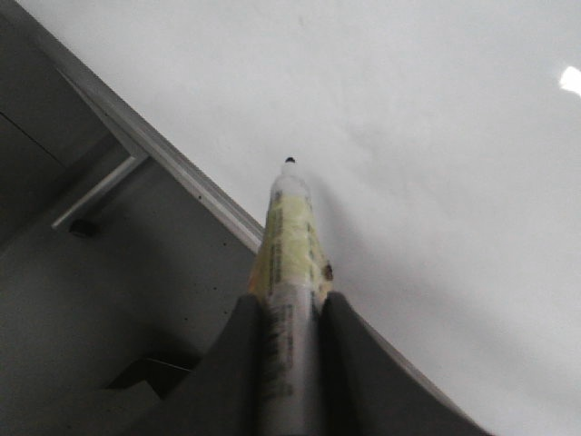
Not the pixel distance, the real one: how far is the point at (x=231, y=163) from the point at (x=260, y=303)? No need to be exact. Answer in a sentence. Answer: The vector from the point at (x=231, y=163) to the point at (x=260, y=303) has a length of 18 centimetres.
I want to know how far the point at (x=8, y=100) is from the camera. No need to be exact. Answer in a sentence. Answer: From the viewpoint of this photo, the point at (x=8, y=100) is 92 centimetres away.
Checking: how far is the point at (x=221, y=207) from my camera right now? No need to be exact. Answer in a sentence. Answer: Along the camera's viewing axis, the point at (x=221, y=207) is 29 centimetres out.
